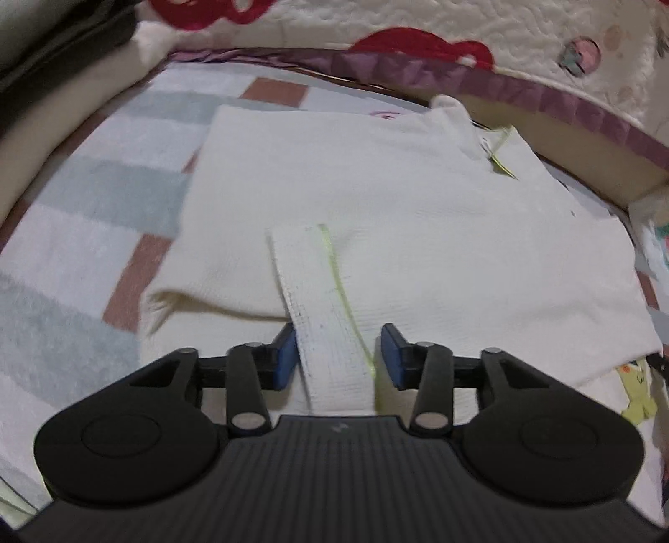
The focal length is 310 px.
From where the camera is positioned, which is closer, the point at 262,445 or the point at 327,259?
the point at 262,445

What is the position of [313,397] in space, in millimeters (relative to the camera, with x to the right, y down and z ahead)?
(-12, 66, 139)

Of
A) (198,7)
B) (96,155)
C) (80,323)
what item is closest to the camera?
(80,323)

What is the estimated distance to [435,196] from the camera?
0.820ft

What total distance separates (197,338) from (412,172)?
0.703ft

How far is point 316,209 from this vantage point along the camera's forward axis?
0.693ft

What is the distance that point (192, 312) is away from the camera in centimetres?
15.8

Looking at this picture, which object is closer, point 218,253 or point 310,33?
point 218,253

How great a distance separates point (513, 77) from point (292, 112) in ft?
1.015

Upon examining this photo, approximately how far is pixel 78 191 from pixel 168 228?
103 millimetres

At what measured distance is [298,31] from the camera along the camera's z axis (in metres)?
0.327

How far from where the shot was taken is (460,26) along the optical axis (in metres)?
0.293

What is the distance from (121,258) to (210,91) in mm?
230

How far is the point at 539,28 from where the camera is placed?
0.854 ft

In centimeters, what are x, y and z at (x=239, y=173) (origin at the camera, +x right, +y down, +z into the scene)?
(-7.1, -6.1, 21.5)

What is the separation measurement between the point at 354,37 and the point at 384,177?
233 millimetres

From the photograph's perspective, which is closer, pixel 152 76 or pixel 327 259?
pixel 327 259

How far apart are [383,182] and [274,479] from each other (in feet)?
0.751

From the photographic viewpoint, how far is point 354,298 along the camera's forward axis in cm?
17.6

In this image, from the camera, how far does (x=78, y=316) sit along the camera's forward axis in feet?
0.456

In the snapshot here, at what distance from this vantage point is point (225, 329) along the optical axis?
157 millimetres

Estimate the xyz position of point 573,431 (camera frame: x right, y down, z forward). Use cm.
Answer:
(5.2, 3.9, 4.7)

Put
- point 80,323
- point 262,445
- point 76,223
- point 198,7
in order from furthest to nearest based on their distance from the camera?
point 198,7 > point 76,223 > point 80,323 > point 262,445
